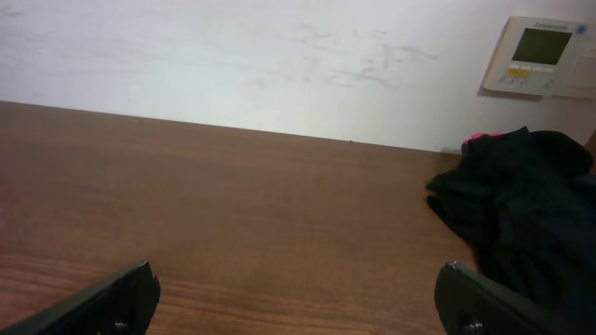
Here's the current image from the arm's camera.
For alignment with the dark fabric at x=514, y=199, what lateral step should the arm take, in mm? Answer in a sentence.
The sideways correction needed to align the end effector with the dark fabric at x=514, y=199 is 278 mm to the right.
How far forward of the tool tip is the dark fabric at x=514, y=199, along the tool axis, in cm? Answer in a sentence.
Looking down the gripper's axis, the fingertips are behind the dark fabric at x=514, y=199 by 26.0 cm.
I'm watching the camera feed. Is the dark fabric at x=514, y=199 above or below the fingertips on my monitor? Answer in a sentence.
The dark fabric at x=514, y=199 appears above the fingertips in the picture.
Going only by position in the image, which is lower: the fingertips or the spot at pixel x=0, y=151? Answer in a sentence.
In the image, the fingertips appear lower than the spot at pixel x=0, y=151.
